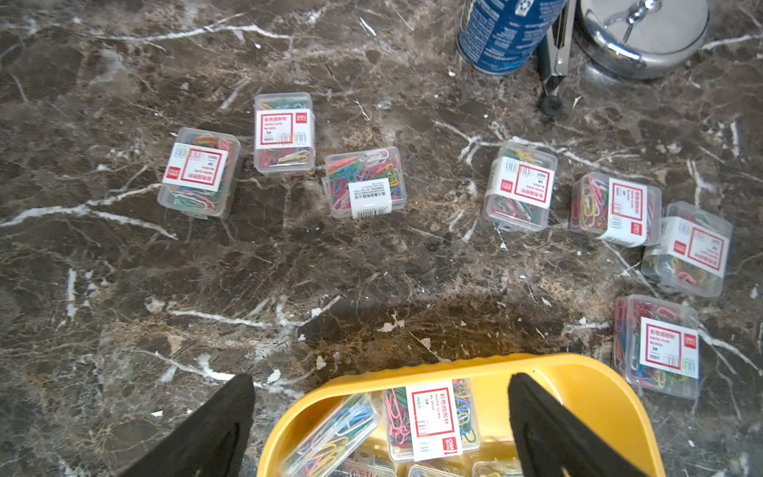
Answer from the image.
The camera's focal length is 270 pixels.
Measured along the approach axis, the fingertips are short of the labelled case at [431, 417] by 0.06 m.
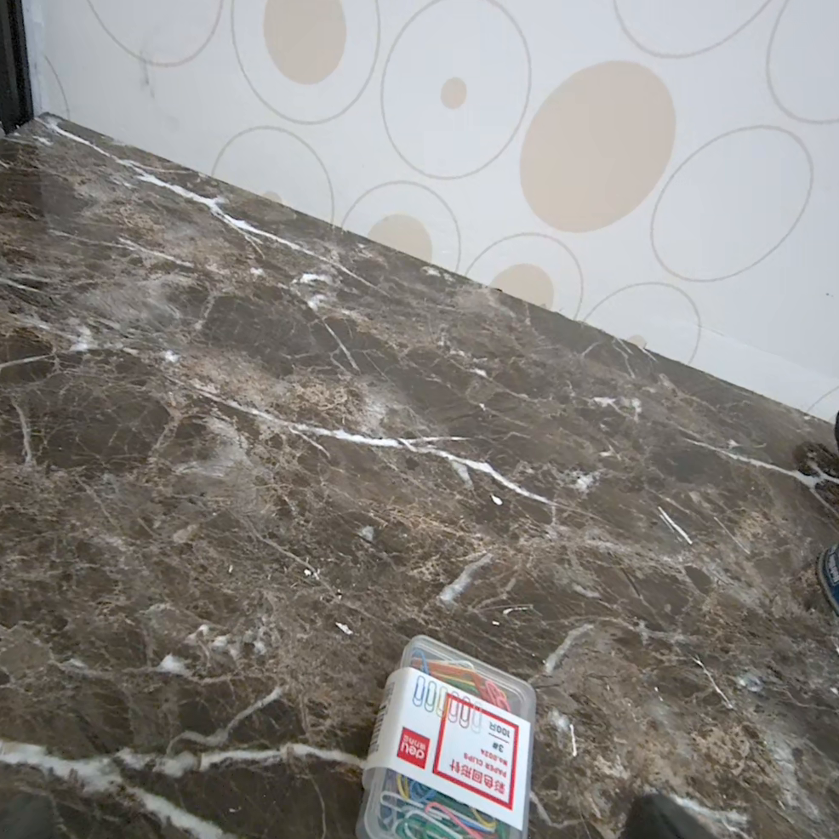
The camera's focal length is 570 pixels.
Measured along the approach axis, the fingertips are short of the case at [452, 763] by 0.07 m.
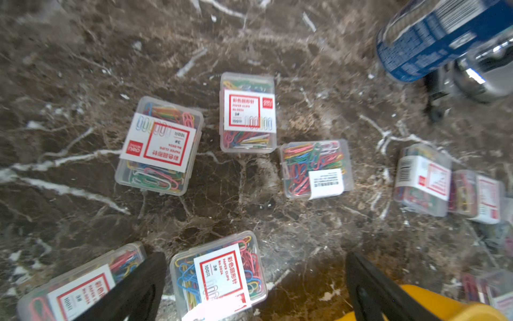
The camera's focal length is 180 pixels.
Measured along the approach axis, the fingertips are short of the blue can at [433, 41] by 0.16 m.
